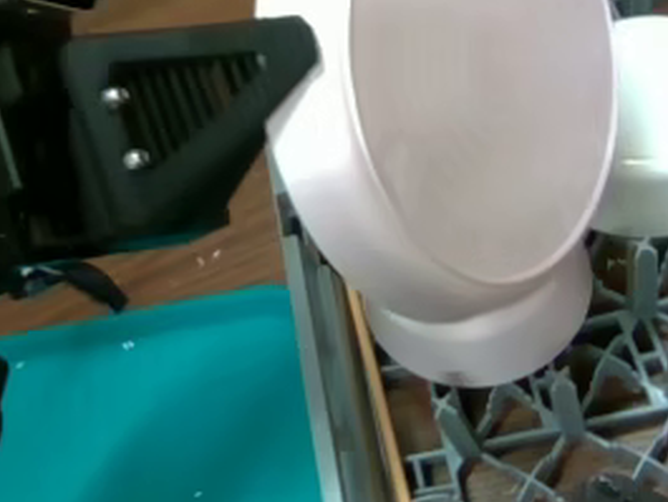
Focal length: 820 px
Roughly how far is the point at [79, 392] from the point at [402, 470] in the actual scene? [m] Use a full sentence. From the point at [79, 392] to the point at [402, 470] it is 0.236 m.
Tell me the distance from the viewpoint to the point at [644, 392]. [m] Use a full sentence. The range from the camera to the point at [644, 392] is 0.454 m.
The point at [122, 41] is how far from the point at [644, 392]? [m] Use a full sentence. The point at [644, 392] and the point at [122, 41] are 0.335 m apart.
What's the as-the-crow-flies distance from the point at [427, 160] to the point at [618, 26]? [m] Use a full sentence. The distance from the point at [427, 160] to the point at [618, 26] is 0.242 m.
What's the camera depth reading for the point at [427, 160]? [m] Use a full sentence. The estimated depth of the point at [427, 160] from the camera is 0.256 m.
Which is closest to the camera between the point at [402, 470] and the point at [79, 392]? Use a full sentence. Comparing the point at [402, 470] and the point at [79, 392], the smaller distance from the camera belongs to the point at [402, 470].
What distance separates the point at [618, 26] from the camera? [m] Tell me briefly. The point at [618, 26] is at a depth of 0.449 m.
How much distance separates the camera from the point at [397, 109]? [m] Use a full sentence. The image puts the point at [397, 109] at a depth of 0.246 m.
